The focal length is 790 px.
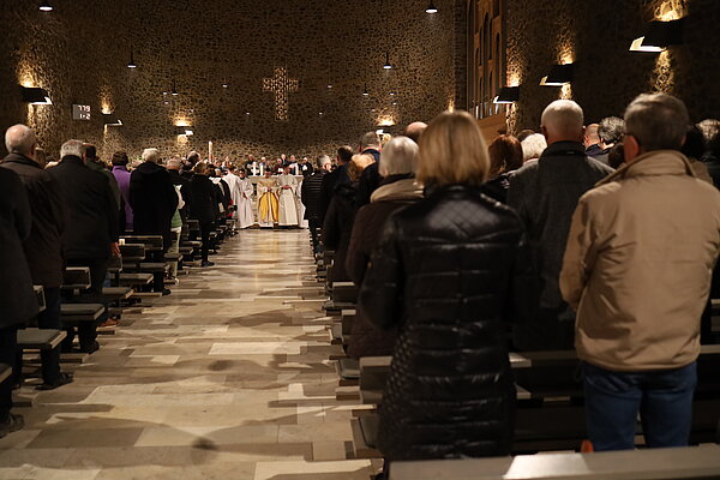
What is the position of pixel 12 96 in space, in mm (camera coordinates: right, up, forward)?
(-5531, 2283, 12648)

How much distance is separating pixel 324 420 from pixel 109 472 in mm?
1195

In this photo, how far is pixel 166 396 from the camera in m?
4.74

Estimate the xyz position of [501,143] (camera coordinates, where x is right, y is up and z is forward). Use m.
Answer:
(0.70, 0.48, 3.92)

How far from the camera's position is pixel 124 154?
8.17 m

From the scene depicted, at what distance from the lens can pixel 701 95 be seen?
674cm

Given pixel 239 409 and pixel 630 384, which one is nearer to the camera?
pixel 630 384

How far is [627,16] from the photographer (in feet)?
28.0

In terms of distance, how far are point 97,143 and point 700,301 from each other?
17.9 m

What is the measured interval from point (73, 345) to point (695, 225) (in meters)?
5.12

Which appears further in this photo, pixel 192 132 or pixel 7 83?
pixel 192 132

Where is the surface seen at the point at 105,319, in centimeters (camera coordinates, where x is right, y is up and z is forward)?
(-202, -63, 630)

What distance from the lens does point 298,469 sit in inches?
139

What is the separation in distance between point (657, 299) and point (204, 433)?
2637mm

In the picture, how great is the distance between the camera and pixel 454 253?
201 centimetres

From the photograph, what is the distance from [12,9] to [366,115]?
13.3 meters

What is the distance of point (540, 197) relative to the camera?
3094mm

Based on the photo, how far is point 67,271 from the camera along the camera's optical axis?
5.57 metres

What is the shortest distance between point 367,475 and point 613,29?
7.09 m

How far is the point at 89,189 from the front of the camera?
5816 millimetres

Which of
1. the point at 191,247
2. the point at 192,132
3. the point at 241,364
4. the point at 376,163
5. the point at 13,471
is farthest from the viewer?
the point at 192,132

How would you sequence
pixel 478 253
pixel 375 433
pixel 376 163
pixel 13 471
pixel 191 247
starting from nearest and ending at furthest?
pixel 478 253, pixel 375 433, pixel 13 471, pixel 376 163, pixel 191 247

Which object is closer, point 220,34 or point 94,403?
point 94,403
